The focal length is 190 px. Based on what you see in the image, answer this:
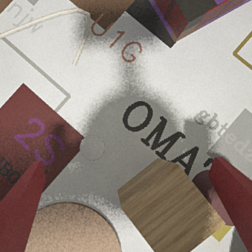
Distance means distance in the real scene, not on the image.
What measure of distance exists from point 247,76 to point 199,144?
0.070 metres

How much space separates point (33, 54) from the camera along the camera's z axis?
153 millimetres

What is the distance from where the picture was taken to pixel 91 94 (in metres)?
0.156

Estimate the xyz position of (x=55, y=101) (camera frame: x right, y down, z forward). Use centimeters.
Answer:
(-6.0, -2.1, 15.2)

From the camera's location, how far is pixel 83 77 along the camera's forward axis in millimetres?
156

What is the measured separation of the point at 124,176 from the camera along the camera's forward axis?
15.3 centimetres

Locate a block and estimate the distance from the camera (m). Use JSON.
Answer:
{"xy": [168, 210], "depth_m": 0.112}

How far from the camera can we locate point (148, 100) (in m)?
0.160

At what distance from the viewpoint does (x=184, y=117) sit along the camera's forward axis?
163 millimetres

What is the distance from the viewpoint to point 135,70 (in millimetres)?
161

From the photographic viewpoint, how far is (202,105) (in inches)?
6.50

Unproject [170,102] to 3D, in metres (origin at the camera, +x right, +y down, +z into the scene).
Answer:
(0.035, -0.020, 0.162)

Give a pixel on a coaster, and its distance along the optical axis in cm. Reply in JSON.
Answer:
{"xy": [71, 236], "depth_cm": 14.1}
